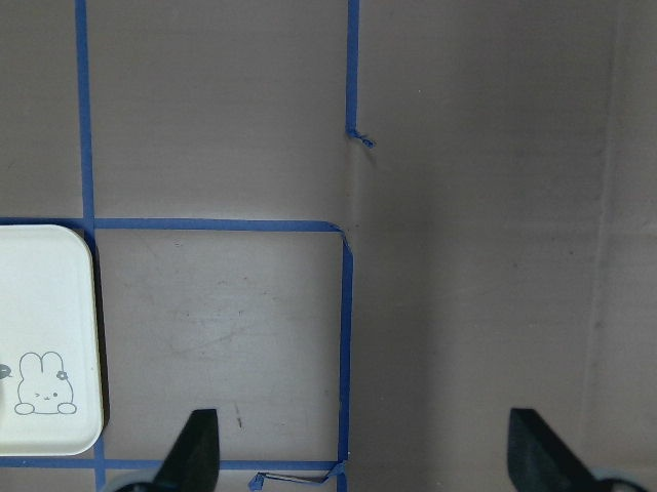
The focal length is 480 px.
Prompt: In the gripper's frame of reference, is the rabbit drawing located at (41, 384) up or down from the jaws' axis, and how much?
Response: 10.7 centimetres down.

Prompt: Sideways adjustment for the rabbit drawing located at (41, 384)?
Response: 29.3 centimetres left.

